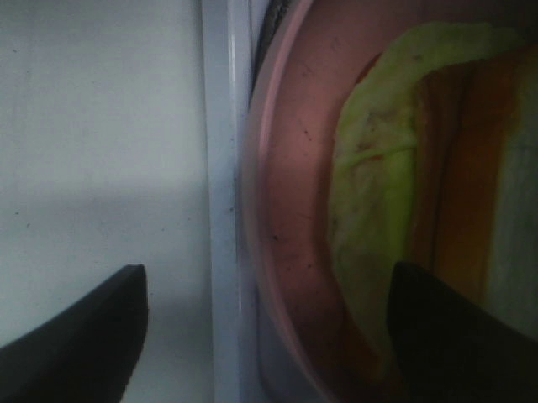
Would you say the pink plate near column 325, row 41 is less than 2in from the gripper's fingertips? No.
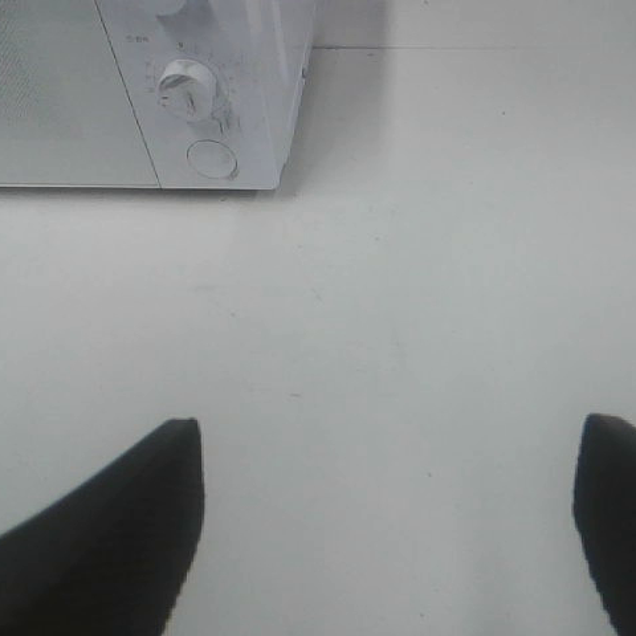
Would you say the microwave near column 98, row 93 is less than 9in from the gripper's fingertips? No.
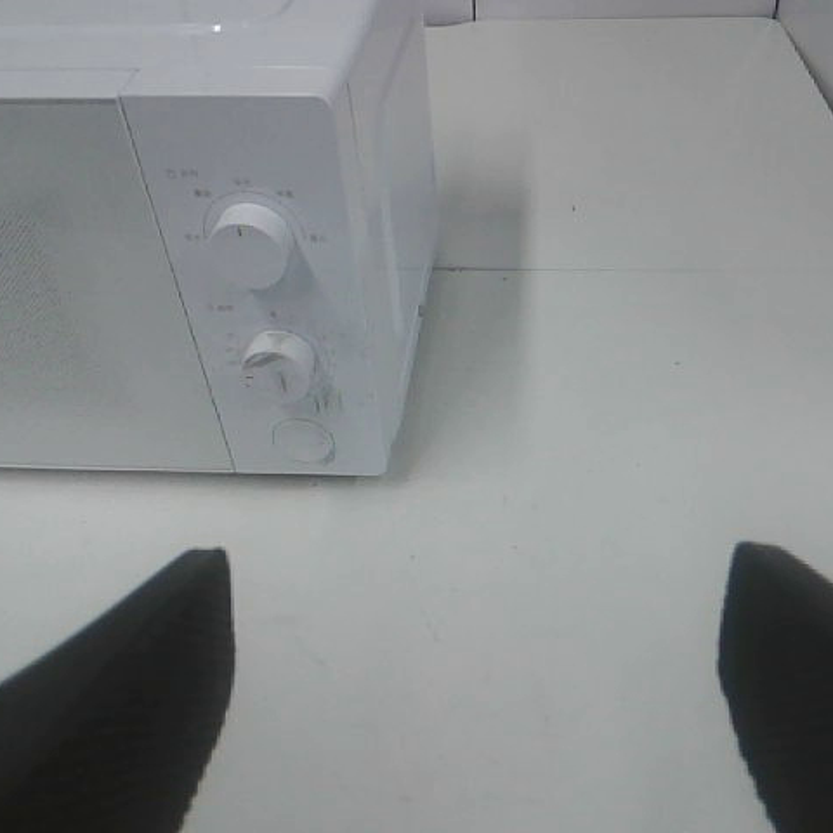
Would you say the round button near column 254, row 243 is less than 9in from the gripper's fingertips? No.
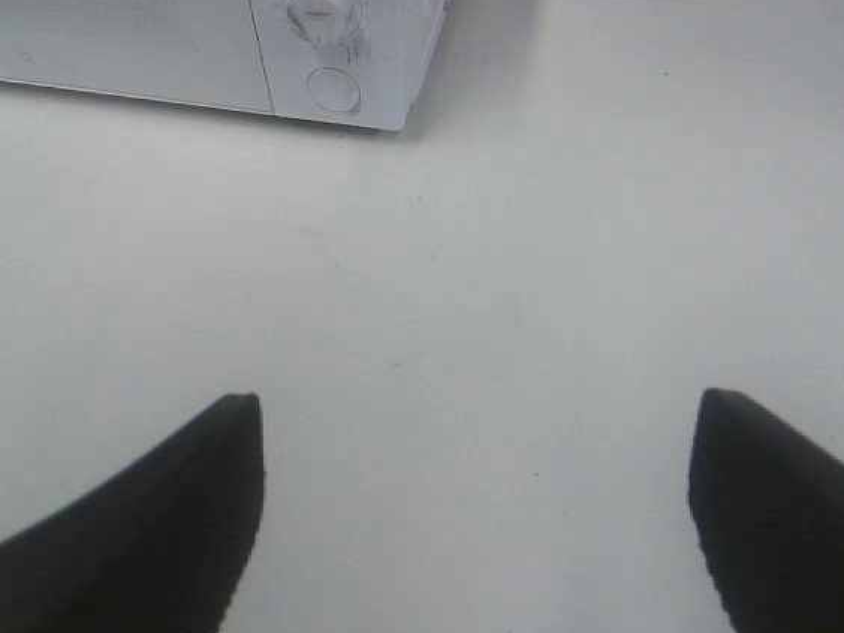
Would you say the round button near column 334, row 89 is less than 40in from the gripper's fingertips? Yes.
